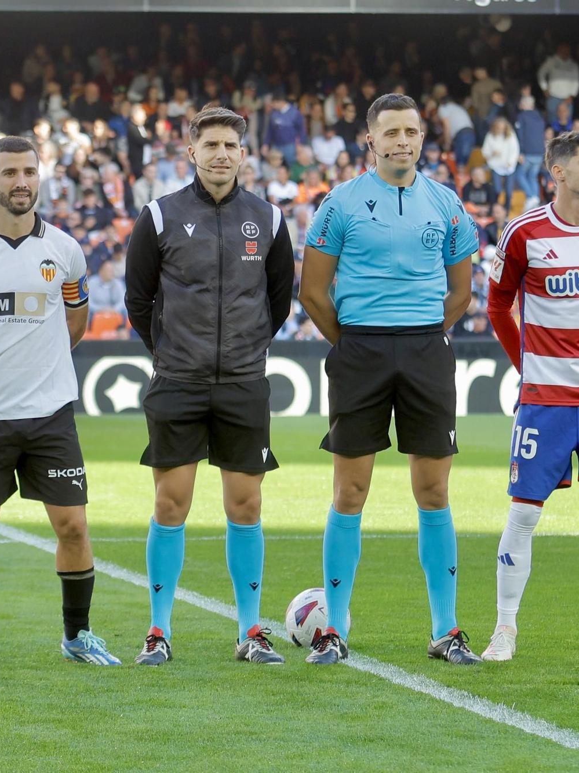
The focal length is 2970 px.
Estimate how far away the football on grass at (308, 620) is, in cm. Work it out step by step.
Opposite edges: (307, 589), (306, 647)
Physical size ≈ 24.0 cm
Size in pixels = √((307 − 306)² + (647 − 589)²) = 58 px
Depth = focal length × physical size / size in pixels = 2970 × 24.0 / 58 = 1229.0 cm
